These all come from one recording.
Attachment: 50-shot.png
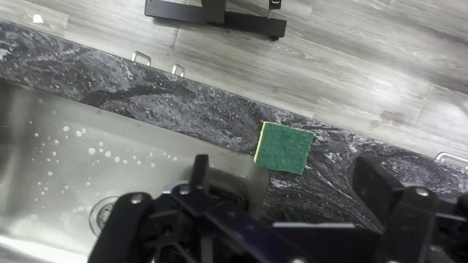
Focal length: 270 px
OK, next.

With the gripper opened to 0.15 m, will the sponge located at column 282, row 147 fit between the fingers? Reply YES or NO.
YES
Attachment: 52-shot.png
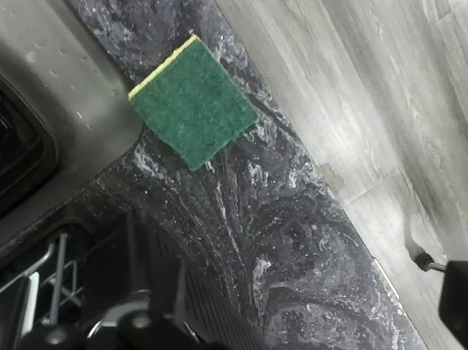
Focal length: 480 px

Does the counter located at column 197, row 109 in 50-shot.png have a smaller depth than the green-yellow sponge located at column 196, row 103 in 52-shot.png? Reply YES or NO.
NO
